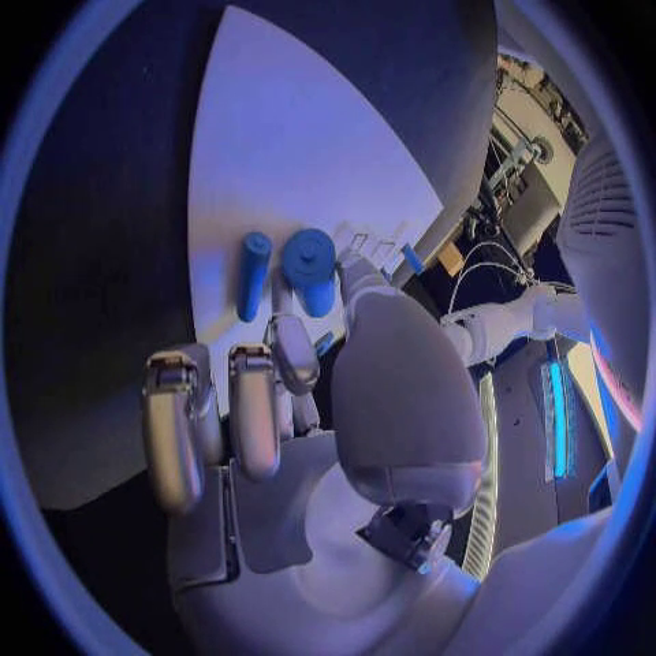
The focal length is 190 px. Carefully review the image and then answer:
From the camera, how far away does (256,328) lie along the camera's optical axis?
0.165 m

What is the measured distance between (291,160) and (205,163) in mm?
40

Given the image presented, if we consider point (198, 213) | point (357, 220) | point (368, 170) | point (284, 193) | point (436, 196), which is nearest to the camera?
point (198, 213)

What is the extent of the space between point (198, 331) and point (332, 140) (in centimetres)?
12.6

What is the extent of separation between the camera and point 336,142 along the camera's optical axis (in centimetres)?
7.9

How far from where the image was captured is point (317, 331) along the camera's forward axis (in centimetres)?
31.7

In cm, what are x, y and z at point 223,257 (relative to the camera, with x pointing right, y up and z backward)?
(-5.4, 3.0, -8.8)

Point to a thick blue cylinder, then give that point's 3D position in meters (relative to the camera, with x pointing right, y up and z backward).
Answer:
(309, 268), at (-0.010, 0.031, -0.119)

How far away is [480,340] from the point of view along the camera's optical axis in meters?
0.322

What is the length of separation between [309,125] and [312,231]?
60mm

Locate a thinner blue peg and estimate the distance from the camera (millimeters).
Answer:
[252,274], 89 millimeters

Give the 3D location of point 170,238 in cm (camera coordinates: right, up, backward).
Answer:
(-6.7, 3.1, -6.0)

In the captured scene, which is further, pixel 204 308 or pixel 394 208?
pixel 394 208

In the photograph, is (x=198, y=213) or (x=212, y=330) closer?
(x=198, y=213)

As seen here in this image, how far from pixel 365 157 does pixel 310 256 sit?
0.064 metres

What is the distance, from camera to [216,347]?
140 millimetres

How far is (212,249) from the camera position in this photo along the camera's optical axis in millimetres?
79

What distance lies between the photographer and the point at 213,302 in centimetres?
10.4

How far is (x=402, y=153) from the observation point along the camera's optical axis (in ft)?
0.373
